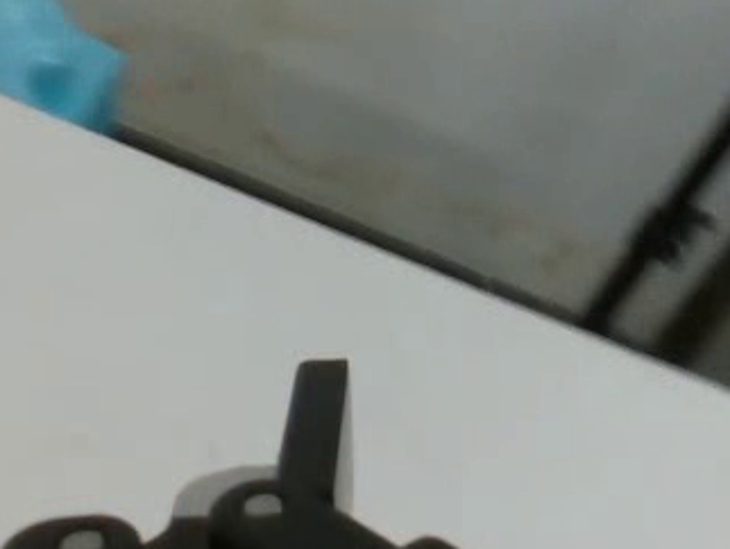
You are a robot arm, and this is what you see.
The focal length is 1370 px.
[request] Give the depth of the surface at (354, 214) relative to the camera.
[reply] About 138.5 centimetres.
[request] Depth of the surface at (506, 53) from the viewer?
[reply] That's 117.3 centimetres.
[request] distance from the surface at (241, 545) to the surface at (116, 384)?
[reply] The distance is about 51.6 centimetres.
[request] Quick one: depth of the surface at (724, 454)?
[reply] The surface at (724, 454) sits about 72.1 centimetres away.
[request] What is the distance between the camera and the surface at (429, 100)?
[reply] I'd say 124.2 centimetres.
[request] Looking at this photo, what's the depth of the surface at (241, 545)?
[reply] Approximately 13.1 centimetres.
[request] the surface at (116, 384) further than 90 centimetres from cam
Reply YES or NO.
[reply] NO
